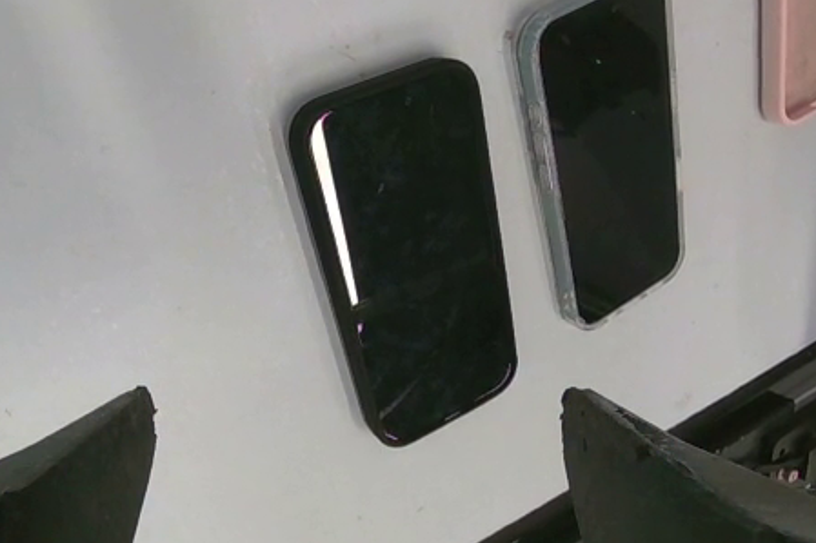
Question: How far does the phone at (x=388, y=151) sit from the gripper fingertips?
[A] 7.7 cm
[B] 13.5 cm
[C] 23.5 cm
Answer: B

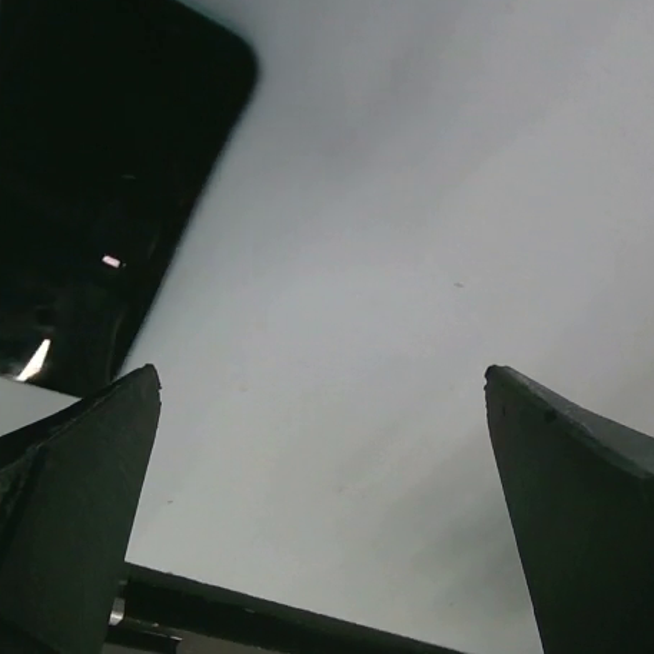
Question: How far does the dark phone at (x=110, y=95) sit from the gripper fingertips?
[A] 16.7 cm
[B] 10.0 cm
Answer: B

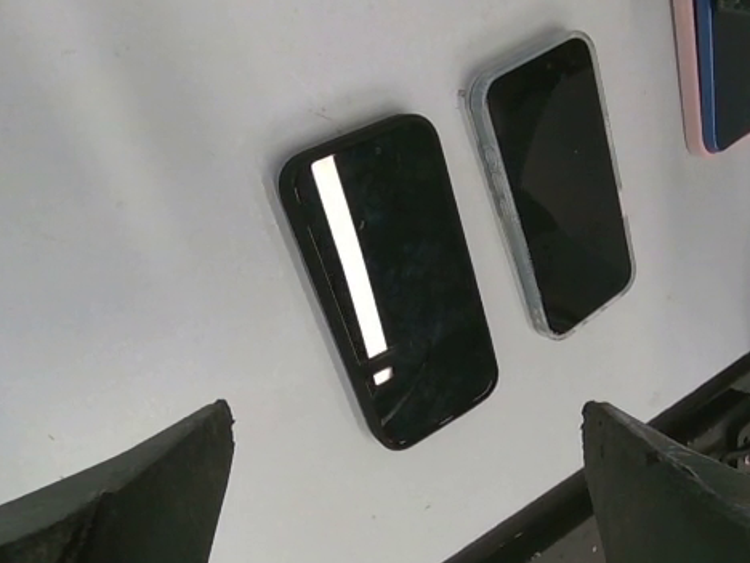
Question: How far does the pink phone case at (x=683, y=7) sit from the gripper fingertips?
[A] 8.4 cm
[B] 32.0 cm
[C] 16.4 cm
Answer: B

